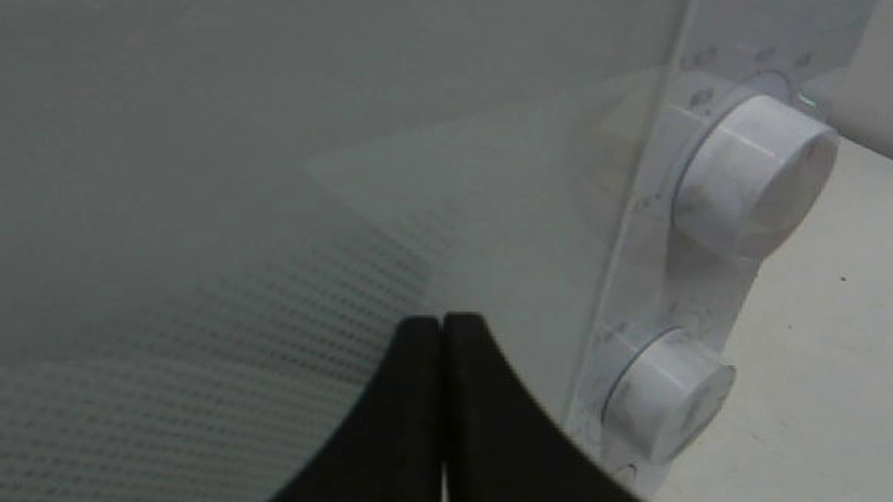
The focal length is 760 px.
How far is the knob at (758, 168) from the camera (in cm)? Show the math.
Physical span ≈ 3.3 cm
Edges: (715, 250), (791, 109)
Apparent span = √((791 − 715)² + (250 − 109)²) = 160 px
Depth = focal length × physical span ÷ apparent span = 760 × 3.3 ÷ 160 = 15.7 cm
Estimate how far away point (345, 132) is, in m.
0.096
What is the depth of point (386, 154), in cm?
10.2
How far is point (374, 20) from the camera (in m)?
0.090
